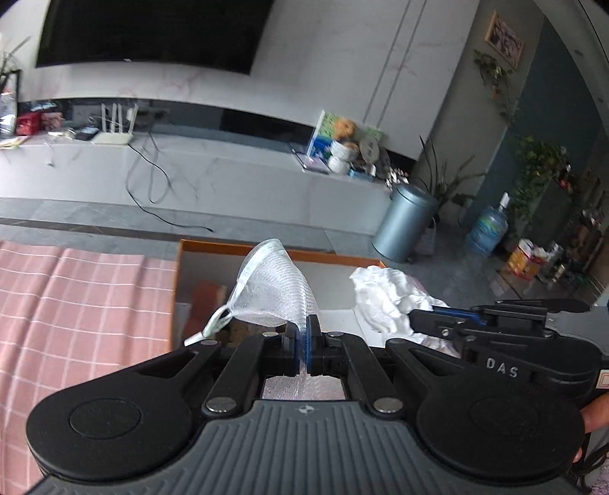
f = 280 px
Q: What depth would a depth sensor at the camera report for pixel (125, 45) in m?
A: 0.83 m
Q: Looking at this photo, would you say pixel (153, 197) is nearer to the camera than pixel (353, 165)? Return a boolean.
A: true
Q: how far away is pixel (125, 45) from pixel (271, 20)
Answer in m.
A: 0.71 m
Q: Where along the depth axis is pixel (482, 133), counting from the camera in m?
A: 1.70 m
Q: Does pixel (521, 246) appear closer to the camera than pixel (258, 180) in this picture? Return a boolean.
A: false
